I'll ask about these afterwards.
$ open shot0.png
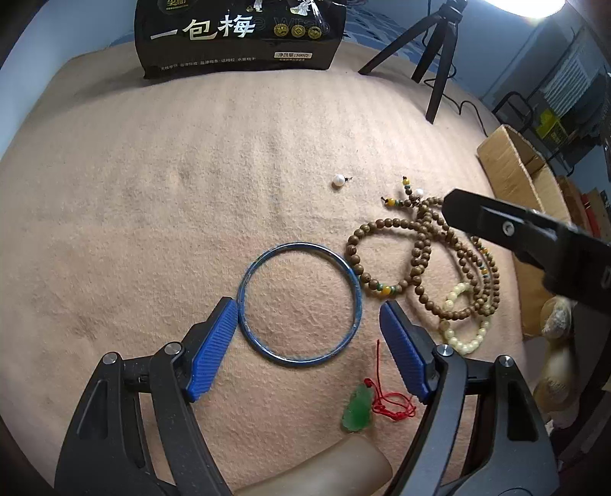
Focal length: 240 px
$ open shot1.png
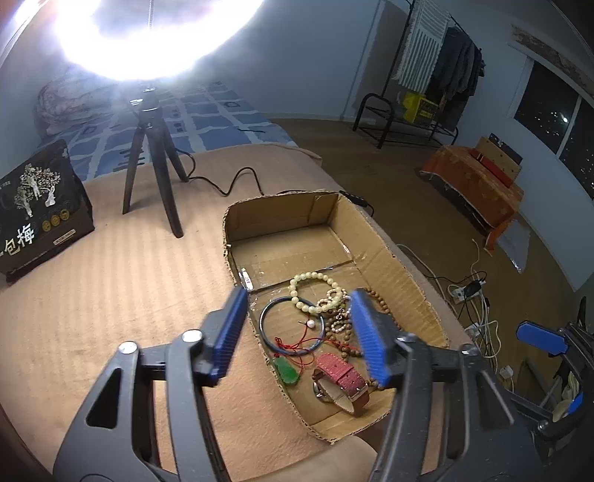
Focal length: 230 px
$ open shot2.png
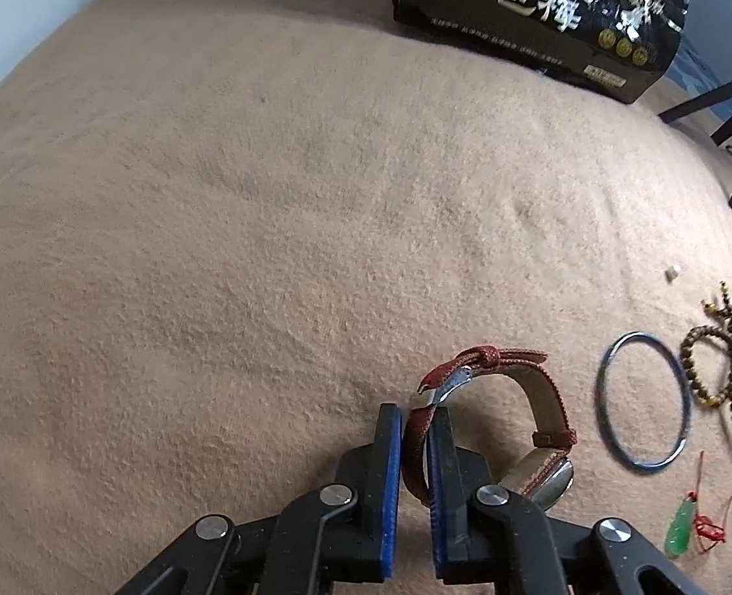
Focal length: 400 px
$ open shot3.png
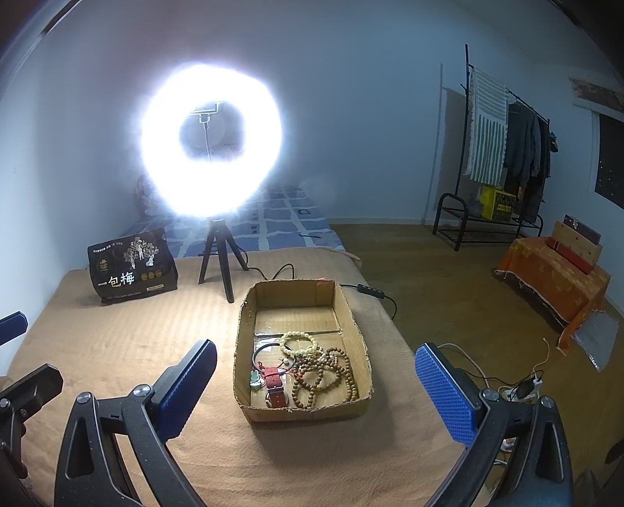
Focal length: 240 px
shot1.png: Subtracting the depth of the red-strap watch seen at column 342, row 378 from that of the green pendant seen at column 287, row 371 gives four centimetres.
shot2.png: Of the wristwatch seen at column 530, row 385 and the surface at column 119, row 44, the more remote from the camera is the surface at column 119, row 44.
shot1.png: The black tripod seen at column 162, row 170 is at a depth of twenty-five centimetres.
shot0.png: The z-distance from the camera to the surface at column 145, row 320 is ten centimetres.
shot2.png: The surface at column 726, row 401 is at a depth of sixteen centimetres.
